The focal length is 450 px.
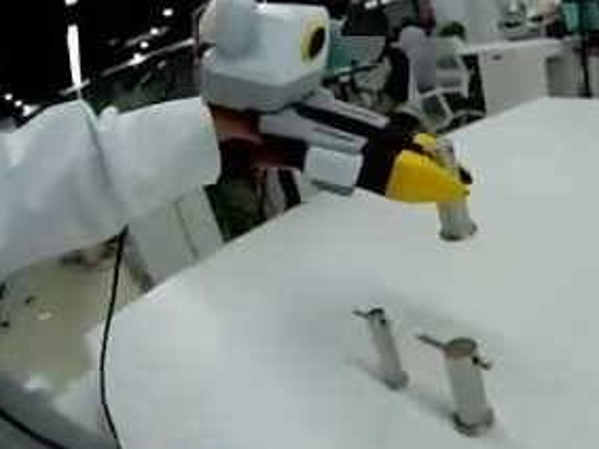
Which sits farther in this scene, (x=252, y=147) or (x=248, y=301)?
(x=248, y=301)

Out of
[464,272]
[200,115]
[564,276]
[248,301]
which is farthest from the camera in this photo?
[248,301]

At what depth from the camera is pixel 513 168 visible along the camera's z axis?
62.9cm

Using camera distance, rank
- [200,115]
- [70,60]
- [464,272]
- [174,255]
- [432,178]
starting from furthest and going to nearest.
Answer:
[70,60]
[174,255]
[464,272]
[200,115]
[432,178]

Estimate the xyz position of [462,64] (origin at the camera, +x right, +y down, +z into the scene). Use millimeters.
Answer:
(1308, -1406, 3515)

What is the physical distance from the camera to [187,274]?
63.7 cm

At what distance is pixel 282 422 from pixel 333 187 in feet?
0.572

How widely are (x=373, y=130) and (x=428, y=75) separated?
9.566 feet

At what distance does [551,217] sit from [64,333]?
9.932ft

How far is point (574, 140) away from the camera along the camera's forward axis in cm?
67.4

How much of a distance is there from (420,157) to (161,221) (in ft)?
6.670

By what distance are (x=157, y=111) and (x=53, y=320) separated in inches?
131.41

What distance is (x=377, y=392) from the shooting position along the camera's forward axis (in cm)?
30.4

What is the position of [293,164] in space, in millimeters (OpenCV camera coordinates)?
(-5, -37, 280)

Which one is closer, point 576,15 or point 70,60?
point 576,15

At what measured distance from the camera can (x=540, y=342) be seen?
0.942 ft

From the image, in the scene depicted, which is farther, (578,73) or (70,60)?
(70,60)

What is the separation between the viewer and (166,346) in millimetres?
471

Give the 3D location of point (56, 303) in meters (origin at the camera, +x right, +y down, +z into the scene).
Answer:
(-2.070, 0.557, 3.316)

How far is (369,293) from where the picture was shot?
43.3 cm

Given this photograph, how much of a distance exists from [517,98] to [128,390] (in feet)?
12.021

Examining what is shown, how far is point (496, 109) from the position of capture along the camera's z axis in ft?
11.322

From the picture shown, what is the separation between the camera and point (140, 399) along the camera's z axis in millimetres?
395
